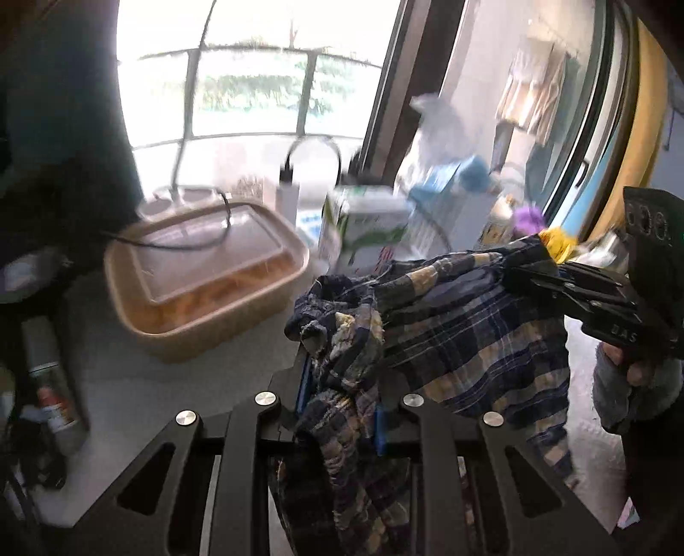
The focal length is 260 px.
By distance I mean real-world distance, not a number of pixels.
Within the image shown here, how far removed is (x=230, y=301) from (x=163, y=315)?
5.1 centimetres

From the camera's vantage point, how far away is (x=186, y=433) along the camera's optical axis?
5.8cm

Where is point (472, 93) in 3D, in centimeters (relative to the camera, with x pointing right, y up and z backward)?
(106.2, 151.8, -148.2)

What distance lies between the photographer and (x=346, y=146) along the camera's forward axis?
1744 millimetres

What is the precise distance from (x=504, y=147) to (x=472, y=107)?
473 mm

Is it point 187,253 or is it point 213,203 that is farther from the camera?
point 213,203

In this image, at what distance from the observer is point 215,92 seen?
46.08 inches

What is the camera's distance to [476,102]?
151.0cm

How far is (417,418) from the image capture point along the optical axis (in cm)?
7.0

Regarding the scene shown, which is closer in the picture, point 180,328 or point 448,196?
point 180,328

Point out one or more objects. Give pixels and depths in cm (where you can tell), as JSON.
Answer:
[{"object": "green-and-white carton", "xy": [364, 227], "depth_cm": 19.9}, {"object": "white table", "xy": [141, 381], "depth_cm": 15.7}, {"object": "plaid pants", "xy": [466, 334]}, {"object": "tan lidded container", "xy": [201, 274], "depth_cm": 17.8}]

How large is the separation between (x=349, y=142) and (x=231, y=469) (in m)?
2.067

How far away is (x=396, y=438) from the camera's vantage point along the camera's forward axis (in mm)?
66

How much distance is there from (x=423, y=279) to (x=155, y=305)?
0.169 m

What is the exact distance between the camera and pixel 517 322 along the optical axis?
0.446ft

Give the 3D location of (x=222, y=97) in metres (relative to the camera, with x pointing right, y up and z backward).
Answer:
(-0.727, 1.168, -1.220)

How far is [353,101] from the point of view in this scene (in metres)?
1.601

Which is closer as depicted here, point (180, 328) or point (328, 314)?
point (328, 314)
